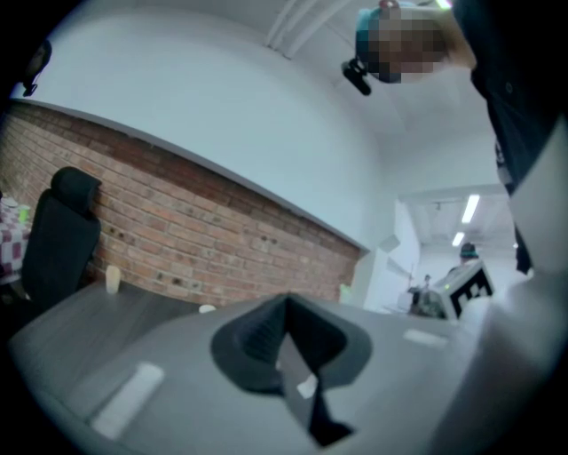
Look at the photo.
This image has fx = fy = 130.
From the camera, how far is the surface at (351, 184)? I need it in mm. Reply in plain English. Close to 1026 mm.
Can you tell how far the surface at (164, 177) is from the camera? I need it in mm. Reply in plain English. Maybe 481 mm.
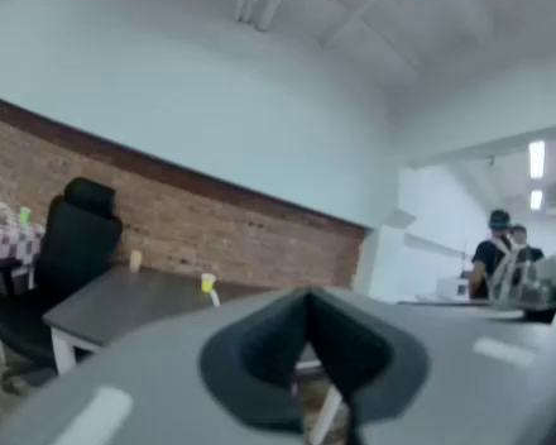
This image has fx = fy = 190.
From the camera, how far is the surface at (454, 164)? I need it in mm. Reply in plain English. Close to 2438 mm.
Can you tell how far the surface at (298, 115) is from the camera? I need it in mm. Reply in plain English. Maybe 1296 mm.
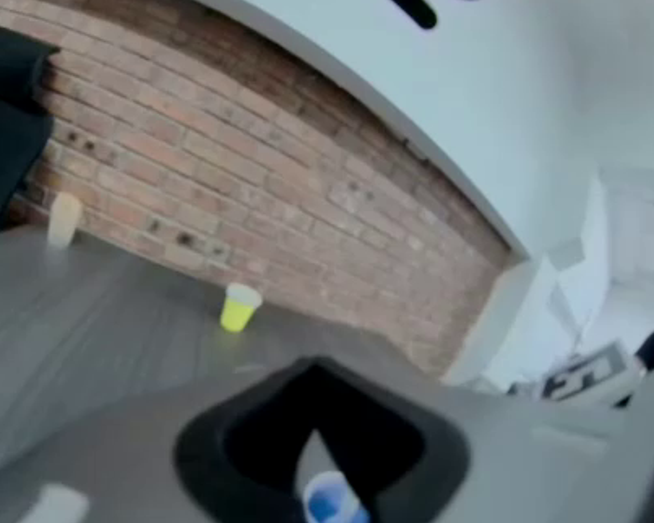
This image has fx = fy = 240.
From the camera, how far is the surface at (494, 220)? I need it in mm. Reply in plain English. Close to 947 mm.
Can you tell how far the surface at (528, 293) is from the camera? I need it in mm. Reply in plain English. Maybe 1100 mm.
